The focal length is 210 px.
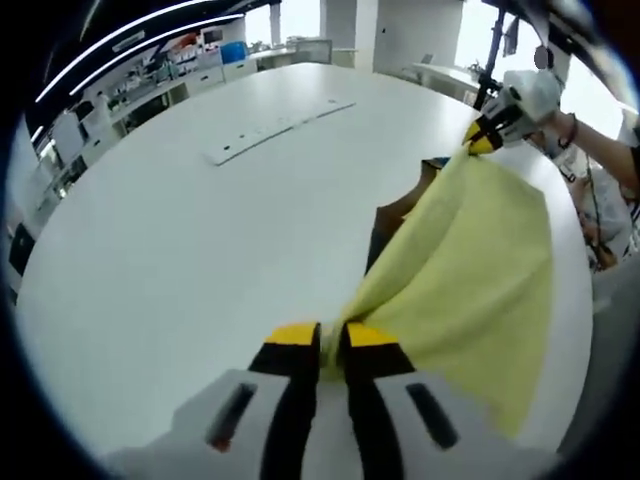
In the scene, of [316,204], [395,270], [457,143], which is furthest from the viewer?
[457,143]

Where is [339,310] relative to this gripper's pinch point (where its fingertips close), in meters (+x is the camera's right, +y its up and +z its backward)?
(0.010, 0.000, -0.011)

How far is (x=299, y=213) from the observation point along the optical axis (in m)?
0.186

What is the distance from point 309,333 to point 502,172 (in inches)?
13.78

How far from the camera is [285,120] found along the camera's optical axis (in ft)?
1.014

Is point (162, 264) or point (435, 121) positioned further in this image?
point (435, 121)

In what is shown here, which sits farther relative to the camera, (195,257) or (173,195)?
(173,195)

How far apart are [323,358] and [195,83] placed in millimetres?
2310

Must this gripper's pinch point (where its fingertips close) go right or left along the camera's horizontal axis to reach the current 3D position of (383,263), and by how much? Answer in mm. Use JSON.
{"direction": "right", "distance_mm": 39}

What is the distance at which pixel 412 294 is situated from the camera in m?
0.134

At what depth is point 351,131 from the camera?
0.285 m

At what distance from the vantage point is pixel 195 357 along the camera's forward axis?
0.108m

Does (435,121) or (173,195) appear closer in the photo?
(173,195)

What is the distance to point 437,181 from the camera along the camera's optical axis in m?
0.193

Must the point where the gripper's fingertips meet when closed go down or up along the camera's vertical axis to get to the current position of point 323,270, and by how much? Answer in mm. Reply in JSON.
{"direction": "up", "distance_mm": 25}

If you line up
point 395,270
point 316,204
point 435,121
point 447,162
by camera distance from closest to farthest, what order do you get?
point 395,270 < point 316,204 < point 447,162 < point 435,121

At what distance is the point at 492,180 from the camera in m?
0.225

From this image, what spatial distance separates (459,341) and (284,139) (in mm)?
300

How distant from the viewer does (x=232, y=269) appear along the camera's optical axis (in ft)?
0.496

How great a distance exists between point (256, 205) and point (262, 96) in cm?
39.1

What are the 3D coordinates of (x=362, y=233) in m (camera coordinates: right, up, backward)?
(0.028, 0.001, -0.173)

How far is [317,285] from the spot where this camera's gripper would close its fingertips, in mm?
27

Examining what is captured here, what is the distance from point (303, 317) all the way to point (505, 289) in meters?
0.168

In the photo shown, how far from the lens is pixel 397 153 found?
0.251 m

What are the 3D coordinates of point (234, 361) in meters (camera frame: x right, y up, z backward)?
(-0.061, -0.083, -0.110)

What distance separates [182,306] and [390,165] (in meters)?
0.255

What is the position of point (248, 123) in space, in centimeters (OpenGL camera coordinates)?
(-13.7, 19.3, -31.0)
